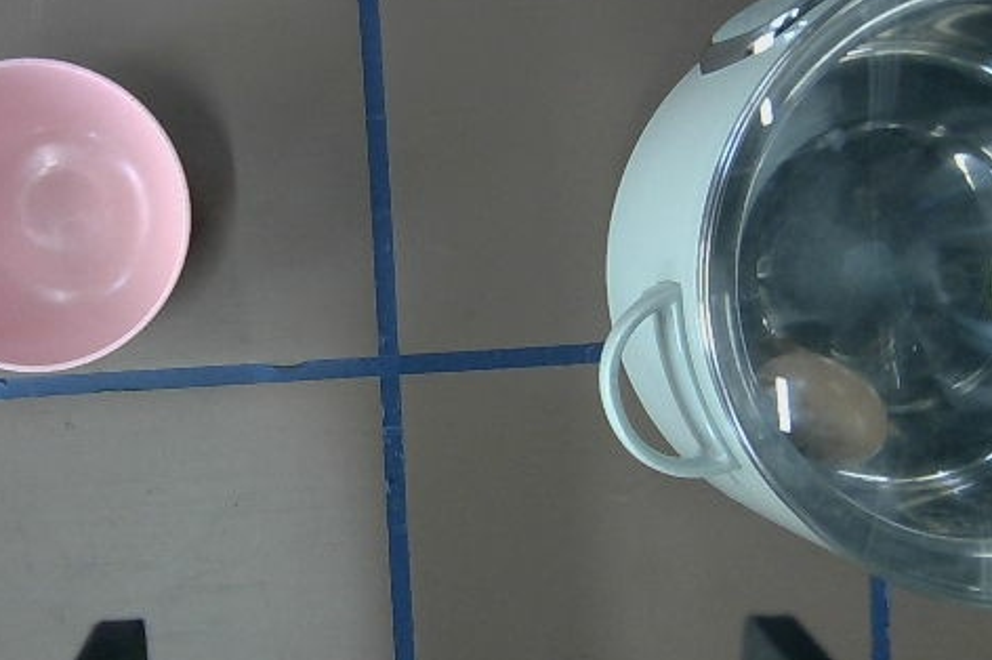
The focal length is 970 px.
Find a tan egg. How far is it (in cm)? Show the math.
Pixel: (831, 413)
Opposite edges: (776, 358), (872, 454)
Apparent size = √((872 − 776)² + (454 − 358)²) = 136 px
Physical size ≈ 5.7 cm
Depth = focal length × physical size ÷ apparent size = 970 × 5.7 ÷ 136 = 40.7 cm
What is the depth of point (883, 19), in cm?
36.0
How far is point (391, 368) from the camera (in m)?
0.48
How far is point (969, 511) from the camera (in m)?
0.40
